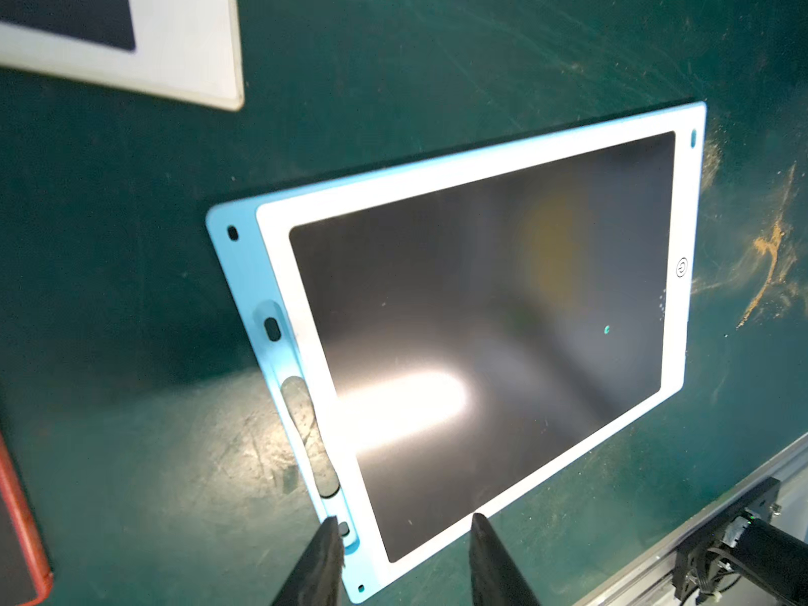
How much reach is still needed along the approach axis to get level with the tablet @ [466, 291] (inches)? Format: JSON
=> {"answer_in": 3.6}
